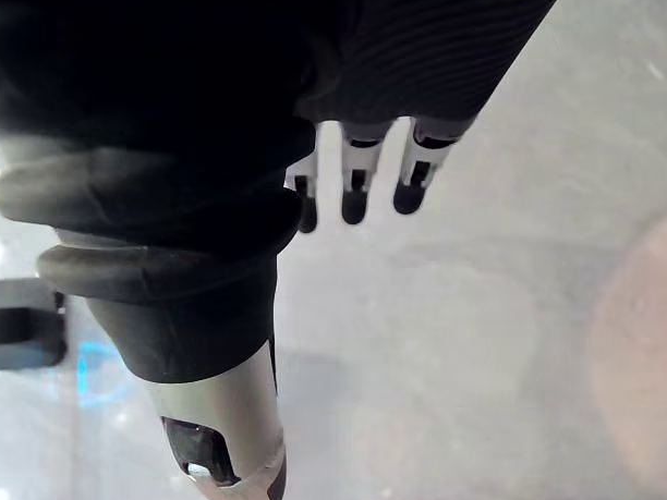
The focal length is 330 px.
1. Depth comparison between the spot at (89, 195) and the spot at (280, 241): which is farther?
spot at (280, 241)
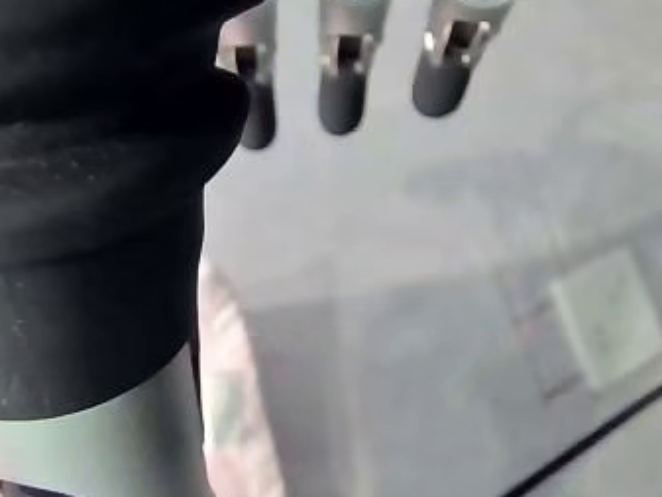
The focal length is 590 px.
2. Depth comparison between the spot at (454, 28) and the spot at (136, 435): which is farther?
spot at (454, 28)
